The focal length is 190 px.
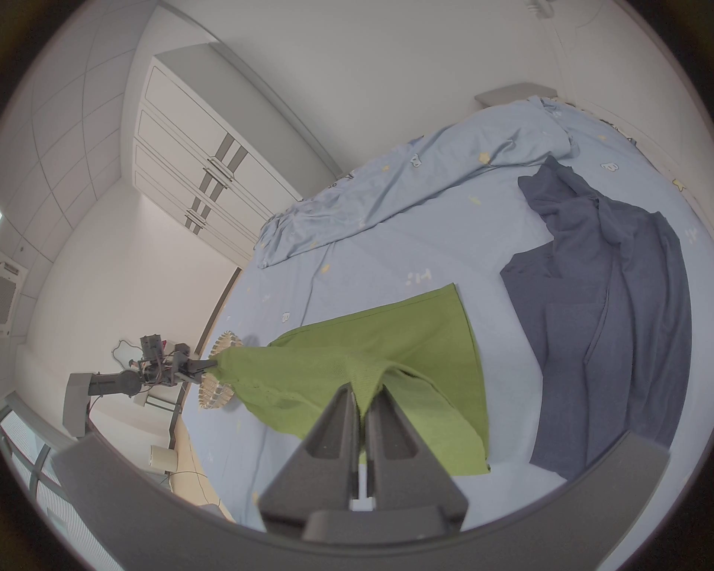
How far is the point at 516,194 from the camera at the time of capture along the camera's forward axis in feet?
1.00

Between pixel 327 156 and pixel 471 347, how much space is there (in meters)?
1.68

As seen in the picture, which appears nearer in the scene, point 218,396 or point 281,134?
point 218,396

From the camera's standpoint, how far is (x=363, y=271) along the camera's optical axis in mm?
462

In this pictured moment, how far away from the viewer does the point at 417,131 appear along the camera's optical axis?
1085 mm

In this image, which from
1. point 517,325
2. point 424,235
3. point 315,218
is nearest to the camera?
point 517,325

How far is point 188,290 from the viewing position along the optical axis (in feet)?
8.71

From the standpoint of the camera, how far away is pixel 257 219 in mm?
1440

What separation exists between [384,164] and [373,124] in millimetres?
873

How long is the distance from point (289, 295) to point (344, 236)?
0.862 ft

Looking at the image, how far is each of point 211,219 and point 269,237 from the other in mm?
1086

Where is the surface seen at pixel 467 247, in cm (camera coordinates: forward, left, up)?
(32.4, -20.8, 7.1)

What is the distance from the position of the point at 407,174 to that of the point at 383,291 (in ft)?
1.16

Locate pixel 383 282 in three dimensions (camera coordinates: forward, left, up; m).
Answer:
(0.405, -0.057, 0.007)

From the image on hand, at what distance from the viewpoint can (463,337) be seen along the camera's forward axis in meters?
0.24

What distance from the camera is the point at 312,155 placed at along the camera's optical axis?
52.57 inches

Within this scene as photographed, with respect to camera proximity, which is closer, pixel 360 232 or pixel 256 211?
pixel 360 232

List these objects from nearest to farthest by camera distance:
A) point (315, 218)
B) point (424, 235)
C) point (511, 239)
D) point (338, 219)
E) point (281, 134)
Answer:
point (511, 239) < point (424, 235) < point (338, 219) < point (315, 218) < point (281, 134)

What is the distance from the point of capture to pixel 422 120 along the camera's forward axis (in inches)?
39.86

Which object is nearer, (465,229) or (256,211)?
(465,229)

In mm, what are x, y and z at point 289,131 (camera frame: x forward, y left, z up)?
(1156, 497, 1155)

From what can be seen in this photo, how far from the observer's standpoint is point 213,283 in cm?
303.1

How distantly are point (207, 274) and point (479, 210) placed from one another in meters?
3.91
